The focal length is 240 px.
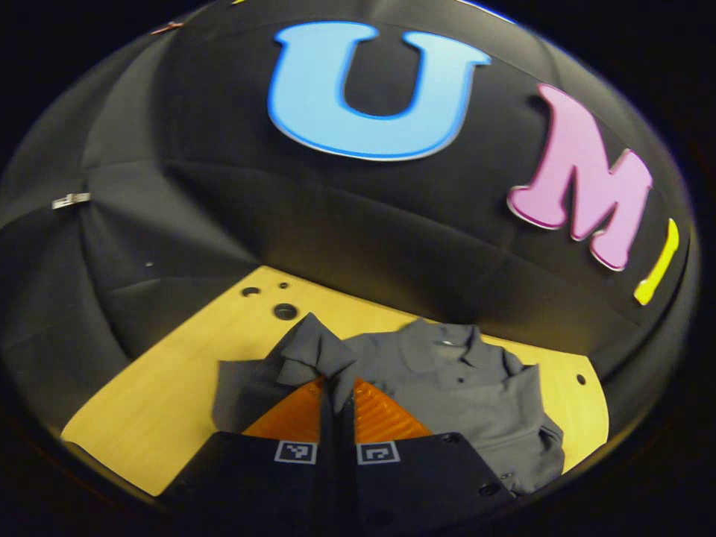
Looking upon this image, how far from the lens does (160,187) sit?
398 millimetres

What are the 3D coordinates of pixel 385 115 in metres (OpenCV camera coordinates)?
(0.045, -0.248, 0.274)

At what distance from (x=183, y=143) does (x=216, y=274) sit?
39.5cm

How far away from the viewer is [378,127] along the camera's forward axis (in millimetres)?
288

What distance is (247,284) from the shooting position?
21.02 inches

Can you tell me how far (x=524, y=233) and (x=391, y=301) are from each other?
0.326 metres

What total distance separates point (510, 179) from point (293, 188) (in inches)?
14.13

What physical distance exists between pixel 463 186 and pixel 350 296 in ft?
1.254

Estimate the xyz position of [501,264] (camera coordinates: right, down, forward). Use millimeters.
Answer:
(257, -10, 373)

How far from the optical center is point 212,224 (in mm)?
495

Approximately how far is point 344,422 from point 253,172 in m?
0.449

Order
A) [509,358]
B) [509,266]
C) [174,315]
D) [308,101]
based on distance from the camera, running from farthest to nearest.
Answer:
[174,315] > [509,358] > [509,266] > [308,101]

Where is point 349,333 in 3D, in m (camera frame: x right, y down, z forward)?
(-0.016, 0.146, 0.456)

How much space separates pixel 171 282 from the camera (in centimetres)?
49.9

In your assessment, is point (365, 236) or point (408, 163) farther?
point (365, 236)

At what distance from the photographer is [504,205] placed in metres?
0.309

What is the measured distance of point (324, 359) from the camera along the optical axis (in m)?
0.149

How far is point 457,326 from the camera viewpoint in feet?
1.617

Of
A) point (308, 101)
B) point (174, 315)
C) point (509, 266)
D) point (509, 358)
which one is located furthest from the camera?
point (174, 315)

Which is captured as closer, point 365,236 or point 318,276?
point 365,236

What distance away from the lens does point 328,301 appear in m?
0.541

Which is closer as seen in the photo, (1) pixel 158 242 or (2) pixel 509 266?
(2) pixel 509 266

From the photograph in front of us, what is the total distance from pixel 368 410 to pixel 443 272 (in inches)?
14.40
